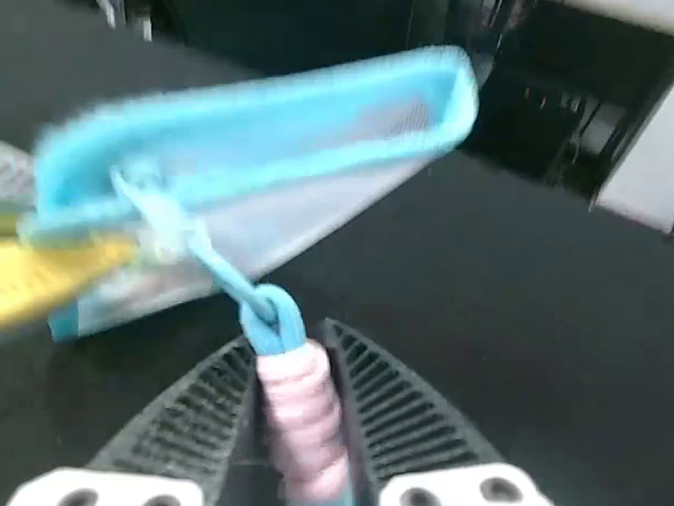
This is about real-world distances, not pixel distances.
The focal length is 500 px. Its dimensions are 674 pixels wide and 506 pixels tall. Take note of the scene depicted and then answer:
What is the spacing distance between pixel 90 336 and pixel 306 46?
53.0 centimetres

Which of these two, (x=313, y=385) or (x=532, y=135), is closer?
(x=313, y=385)

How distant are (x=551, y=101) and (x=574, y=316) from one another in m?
1.377

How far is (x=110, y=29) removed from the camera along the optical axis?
0.569 m

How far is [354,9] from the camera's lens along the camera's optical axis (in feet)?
2.035

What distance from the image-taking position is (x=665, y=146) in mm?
1533

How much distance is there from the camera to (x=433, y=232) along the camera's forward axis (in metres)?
0.381

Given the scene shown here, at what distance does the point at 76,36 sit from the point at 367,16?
0.331 m

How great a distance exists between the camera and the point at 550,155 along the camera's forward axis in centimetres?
160.5

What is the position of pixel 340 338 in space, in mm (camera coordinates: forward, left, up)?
(123, -1, -21)

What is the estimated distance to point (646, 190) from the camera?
5.329 feet

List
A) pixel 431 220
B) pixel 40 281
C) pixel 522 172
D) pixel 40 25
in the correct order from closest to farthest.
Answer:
pixel 40 281 < pixel 431 220 < pixel 40 25 < pixel 522 172

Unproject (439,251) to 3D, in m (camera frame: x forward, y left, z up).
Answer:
(0.366, -0.074, 0.001)

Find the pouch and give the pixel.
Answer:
(271, 147)

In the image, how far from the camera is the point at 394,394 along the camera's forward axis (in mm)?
100

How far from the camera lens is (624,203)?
1.691 meters

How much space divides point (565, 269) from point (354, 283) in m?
0.161

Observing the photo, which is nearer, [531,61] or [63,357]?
[63,357]
